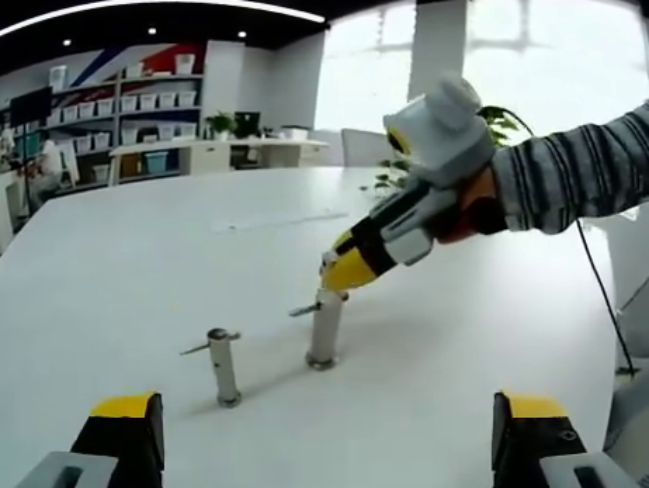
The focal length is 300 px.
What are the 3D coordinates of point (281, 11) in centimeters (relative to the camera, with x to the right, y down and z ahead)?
(-61.3, -347.7, 341.9)

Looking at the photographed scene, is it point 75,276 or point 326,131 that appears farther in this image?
point 326,131

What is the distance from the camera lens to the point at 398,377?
223 mm

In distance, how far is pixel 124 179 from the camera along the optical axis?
12.290 feet

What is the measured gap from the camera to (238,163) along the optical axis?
12.811 ft

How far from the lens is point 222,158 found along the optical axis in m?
2.712

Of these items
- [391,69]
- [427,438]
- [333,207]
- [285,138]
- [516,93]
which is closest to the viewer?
[427,438]

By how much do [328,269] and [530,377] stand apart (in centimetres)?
22.8

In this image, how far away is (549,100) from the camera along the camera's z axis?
174.1 centimetres

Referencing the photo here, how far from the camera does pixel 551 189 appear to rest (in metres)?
0.182

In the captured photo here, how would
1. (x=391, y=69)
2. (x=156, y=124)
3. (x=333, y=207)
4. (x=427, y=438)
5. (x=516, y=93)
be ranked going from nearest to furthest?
(x=427, y=438) < (x=333, y=207) < (x=516, y=93) < (x=391, y=69) < (x=156, y=124)

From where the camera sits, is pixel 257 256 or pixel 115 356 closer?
pixel 115 356

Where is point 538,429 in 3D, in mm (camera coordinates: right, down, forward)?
(68, 56, 62)

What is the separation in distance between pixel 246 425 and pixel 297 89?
17.615 feet

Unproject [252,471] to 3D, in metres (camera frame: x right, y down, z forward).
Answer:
(-0.043, 0.134, 0.135)

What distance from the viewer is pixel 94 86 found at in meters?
3.272

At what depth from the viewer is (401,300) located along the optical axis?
0.338 m

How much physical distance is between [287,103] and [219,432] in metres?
5.535

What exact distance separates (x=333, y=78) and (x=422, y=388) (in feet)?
15.008

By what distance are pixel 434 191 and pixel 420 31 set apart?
341.4cm

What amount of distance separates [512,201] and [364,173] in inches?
42.43

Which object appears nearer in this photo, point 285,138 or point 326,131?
point 285,138

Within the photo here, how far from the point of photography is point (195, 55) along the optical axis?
4.205 metres
